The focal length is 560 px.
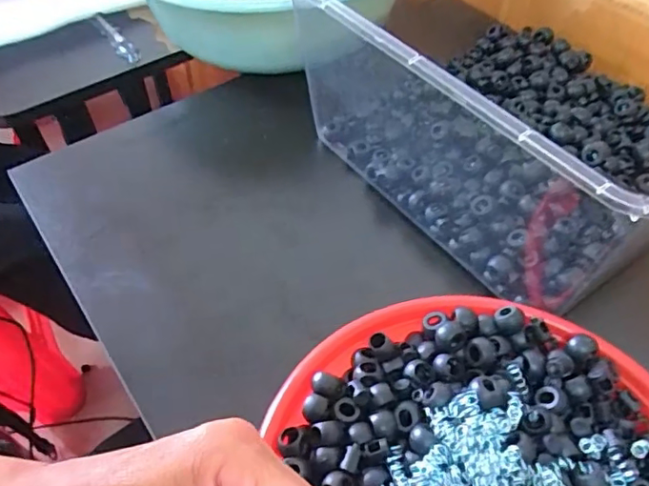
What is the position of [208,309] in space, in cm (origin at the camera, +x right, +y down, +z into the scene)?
(-8.1, 4.6, 38.1)

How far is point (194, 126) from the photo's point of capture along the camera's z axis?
1.641 ft

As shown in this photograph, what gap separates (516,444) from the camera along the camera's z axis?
279 mm

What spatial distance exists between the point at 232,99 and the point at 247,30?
0.08 m

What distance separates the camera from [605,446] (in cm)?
28.7

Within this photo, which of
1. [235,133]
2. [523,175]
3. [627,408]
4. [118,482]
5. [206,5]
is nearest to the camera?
[118,482]

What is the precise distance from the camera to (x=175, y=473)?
17.8 cm

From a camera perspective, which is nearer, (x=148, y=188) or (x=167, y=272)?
(x=167, y=272)

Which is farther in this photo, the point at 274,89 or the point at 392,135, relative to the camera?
the point at 274,89

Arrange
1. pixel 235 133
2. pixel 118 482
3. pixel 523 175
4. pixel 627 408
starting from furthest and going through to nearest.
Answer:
pixel 235 133 > pixel 523 175 > pixel 627 408 > pixel 118 482

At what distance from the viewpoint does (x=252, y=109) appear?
0.52 m

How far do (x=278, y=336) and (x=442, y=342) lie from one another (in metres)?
0.11

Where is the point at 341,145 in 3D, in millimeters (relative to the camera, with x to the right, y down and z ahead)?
(14, -82, 477)

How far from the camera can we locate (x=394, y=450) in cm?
28.5

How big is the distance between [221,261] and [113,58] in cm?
28.5

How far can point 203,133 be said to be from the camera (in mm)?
495

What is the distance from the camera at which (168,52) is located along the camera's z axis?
56.8 centimetres

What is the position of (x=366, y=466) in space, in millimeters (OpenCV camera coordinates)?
(21, 116, 283)

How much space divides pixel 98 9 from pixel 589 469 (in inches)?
23.71

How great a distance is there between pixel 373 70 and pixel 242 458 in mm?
395

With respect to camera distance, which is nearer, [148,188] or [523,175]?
[523,175]

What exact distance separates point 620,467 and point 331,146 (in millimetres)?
314

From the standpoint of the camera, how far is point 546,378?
0.32 meters
